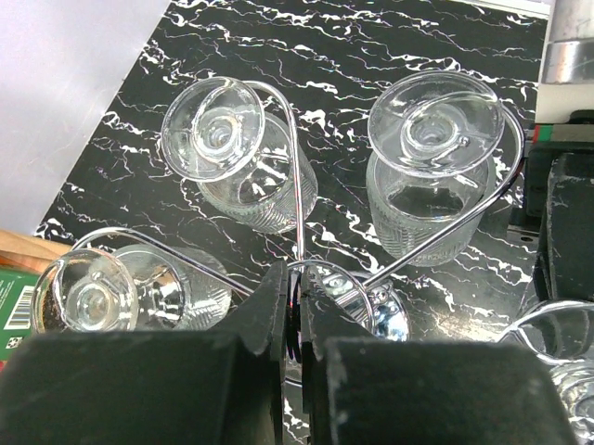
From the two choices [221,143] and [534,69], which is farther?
[534,69]

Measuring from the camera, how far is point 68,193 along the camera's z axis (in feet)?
1.965

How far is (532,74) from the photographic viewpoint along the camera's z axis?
20.08 inches

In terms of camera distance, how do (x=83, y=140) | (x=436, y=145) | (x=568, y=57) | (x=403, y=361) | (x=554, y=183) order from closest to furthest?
(x=403, y=361)
(x=568, y=57)
(x=554, y=183)
(x=436, y=145)
(x=83, y=140)

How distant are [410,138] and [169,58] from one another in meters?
0.602

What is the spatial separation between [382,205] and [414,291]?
31.0 centimetres

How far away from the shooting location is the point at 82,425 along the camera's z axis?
0.029 meters

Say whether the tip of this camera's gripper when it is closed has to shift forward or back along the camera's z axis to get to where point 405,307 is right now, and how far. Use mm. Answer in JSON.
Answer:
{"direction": "forward", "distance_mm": 315}

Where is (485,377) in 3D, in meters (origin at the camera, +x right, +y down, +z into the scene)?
(0.017, 0.014, 0.032)

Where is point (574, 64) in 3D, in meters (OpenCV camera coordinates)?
(0.064, -0.037, 0.083)

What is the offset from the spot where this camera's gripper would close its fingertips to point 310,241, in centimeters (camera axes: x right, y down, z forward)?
(1.9, 0.3, 35.8)

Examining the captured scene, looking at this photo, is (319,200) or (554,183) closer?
(554,183)

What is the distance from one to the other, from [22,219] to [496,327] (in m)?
0.702

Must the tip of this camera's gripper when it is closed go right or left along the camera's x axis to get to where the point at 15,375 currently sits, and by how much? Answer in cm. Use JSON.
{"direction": "left", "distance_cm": 2.3}

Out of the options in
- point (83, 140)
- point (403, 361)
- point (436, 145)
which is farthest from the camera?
point (83, 140)

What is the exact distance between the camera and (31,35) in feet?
1.573

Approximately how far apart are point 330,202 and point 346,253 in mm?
77

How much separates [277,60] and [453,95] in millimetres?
492

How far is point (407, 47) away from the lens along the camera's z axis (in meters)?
0.555

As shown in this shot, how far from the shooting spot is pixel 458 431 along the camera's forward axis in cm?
2.9

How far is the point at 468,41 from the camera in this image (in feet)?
1.770

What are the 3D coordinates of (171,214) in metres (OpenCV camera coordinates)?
(-0.195, -0.017, 0.556)

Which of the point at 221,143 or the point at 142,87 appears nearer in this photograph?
the point at 221,143

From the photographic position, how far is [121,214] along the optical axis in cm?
57.1

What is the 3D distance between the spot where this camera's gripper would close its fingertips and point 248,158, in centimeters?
5.6

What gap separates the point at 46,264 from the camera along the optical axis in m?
0.310

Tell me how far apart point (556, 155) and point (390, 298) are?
354 mm
